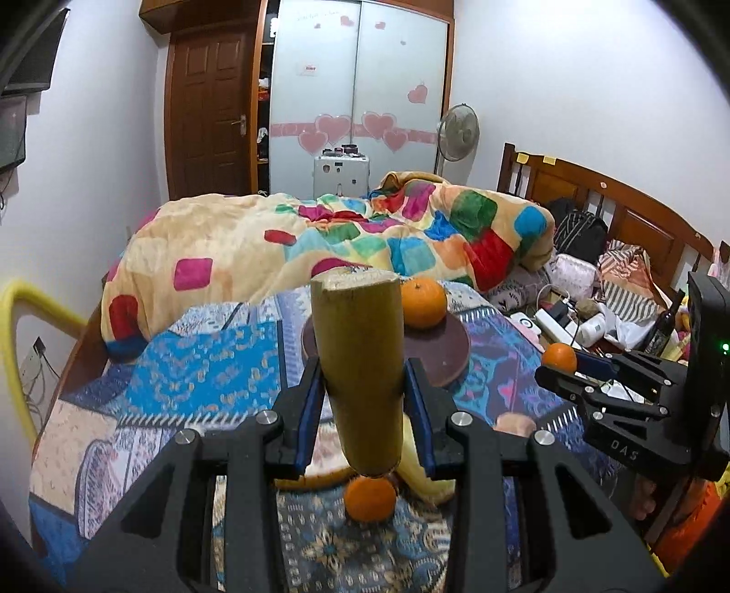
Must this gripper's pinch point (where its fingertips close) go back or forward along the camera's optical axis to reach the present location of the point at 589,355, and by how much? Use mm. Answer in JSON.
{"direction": "forward", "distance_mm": 39}

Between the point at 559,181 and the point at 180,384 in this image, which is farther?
the point at 559,181

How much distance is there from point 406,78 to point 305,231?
1918mm

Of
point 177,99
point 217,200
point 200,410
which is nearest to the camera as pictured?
point 200,410

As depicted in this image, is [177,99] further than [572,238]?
Yes

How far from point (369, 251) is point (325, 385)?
55.5 centimetres

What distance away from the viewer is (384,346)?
10.1 cm

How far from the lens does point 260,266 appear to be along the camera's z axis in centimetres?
55.5

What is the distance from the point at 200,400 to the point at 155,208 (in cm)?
261.9

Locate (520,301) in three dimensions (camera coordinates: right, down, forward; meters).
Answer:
(0.454, 0.022, 0.738)

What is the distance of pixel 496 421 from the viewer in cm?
23.3

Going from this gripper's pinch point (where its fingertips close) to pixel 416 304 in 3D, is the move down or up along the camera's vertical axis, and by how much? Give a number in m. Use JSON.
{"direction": "up", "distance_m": 0.023}

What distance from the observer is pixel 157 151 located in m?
1.81

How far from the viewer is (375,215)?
1072mm

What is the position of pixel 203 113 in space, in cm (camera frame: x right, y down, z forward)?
(-146.1, -162.0, 181.3)

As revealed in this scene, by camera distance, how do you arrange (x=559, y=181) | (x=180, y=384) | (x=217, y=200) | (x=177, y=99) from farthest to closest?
(x=177, y=99) > (x=559, y=181) > (x=217, y=200) > (x=180, y=384)

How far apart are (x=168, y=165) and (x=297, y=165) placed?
4.478ft

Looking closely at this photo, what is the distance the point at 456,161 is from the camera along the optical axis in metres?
1.88

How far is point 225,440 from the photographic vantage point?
0.222 feet

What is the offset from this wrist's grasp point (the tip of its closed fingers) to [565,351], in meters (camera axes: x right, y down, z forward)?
(0.152, 0.009, 0.040)

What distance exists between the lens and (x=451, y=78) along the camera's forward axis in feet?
5.76

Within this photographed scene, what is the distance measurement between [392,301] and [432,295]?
0.24 metres

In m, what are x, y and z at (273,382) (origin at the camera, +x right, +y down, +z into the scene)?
(-0.097, 0.093, 0.274)

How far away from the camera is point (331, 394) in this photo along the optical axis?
0.11 m

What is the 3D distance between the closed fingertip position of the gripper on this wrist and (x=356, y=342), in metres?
0.04

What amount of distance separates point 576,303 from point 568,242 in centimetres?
28.0

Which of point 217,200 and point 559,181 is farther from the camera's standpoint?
point 559,181
